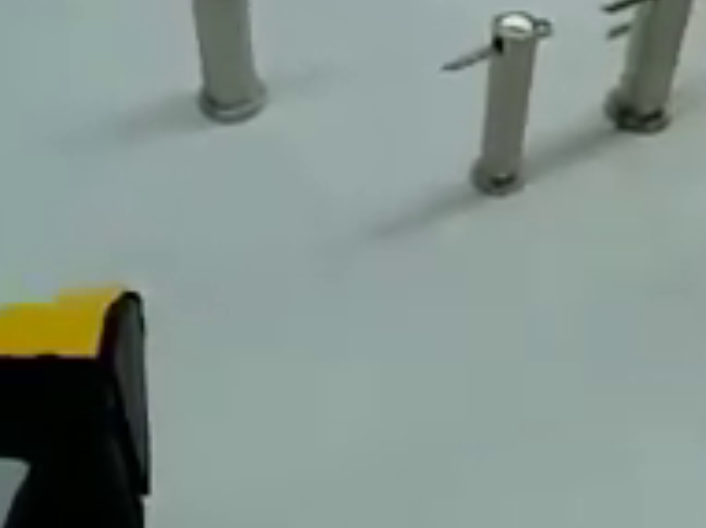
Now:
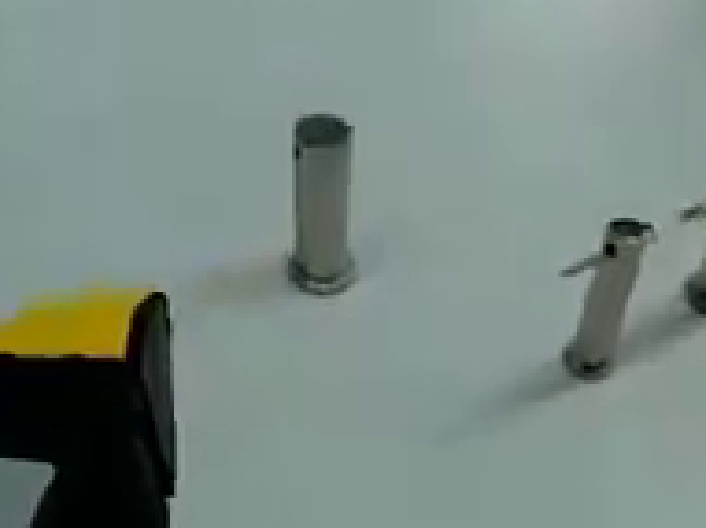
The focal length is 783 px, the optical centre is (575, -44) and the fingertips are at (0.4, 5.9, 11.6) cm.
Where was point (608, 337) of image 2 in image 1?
[511, 147]
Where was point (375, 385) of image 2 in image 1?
[279, 206]
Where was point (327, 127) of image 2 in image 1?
out of view
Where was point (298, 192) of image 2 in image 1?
[198, 24]
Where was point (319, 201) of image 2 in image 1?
[220, 30]
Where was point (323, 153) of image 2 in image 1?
out of view
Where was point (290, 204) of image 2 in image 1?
[208, 43]
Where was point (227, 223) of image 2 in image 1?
[149, 68]
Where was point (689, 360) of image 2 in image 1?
[609, 169]
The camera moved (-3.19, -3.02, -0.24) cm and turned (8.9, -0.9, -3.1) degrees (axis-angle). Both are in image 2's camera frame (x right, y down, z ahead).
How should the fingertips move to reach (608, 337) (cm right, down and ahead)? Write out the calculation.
In image 1: (511, 147)
Lens distortion: significant, but it mostly cancels in the depth
With the camera's turn undone = (511, 147) rotated by (-8.9, 0.9, 3.1) degrees = (506, 278)
Parallax in x = 506 - 608 = -102 px
Pixels from centre = 506 - 575 = -69 px
Depth = (focal length * move right - pixels from centre * move ahead) / parallax = (783 * (-3.19) - (-69) * (-0.24)) / (-102) = (-2497.77 - 16.56) / (-102) = -2514.33 / (-102) = 24.7 cm
Right of the camera ≈ 1.1 cm
Down from the camera ≈ 13.2 cm
Offset = (right, down, depth) - fingertips = (1.1, 13.2, 24.7) - (0.4, 5.9, 11.6) = (0.7, 7.3, 13.1) cm
If I closed now, would that point be between the fingertips? no
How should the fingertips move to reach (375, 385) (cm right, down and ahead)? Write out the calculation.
In image 1: (279, 206)
Lens distortion: significant, but it mostly cancels in the depth
With the camera's turn undone = (279, 206) rotated by (-8.9, 0.9, 3.1) degrees = (258, 329)
Parallax in x = 258 - 375 = -117 px
Pixels from centre = 258 - 575 = -317 px
Depth = (focal length * move right - pixels from centre * move ahead) / parallax = (783 * (-3.19) - (-317) * (-0.24)) / (-117) = (-2497.77 - 76.08) / (-117) = -2573.85 / (-117) = 22.0 cm
Right of the camera ≈ -6.5 cm
Down from the camera ≈ 13.9 cm
Offset = (right, down, depth) - fingertips = (-6.5, 13.9, 22.0) - (0.4, 5.9, 11.6) = (-6.9, 8.0, 10.4) cm
If I closed now, would that point be between the fingertips? no
